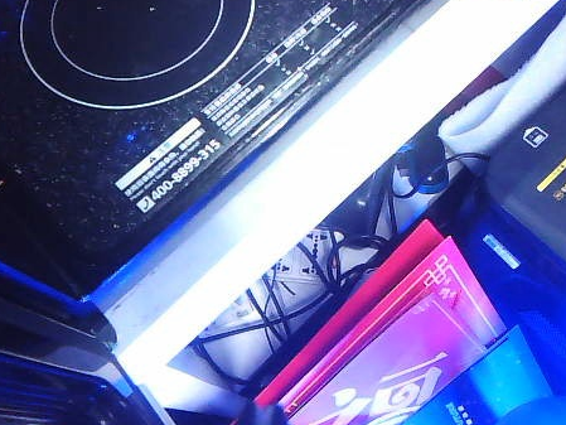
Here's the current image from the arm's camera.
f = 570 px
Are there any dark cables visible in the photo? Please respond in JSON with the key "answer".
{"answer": "yes"}
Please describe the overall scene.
The photo shows a black cooktop with printed labels at the upper left, resting on a light-coloured surface with a bright white edge. Beyond that edge, dark cables lie tangled around a white power strip, next to red and pink items bearing decorative printing. Blue and dark objects and a piece of white fabric appear on the right-hand side.
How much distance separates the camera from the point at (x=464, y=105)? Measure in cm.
66.6 cm
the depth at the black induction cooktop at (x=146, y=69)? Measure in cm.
37.1 cm
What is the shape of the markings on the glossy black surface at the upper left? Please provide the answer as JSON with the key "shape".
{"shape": "circular"}
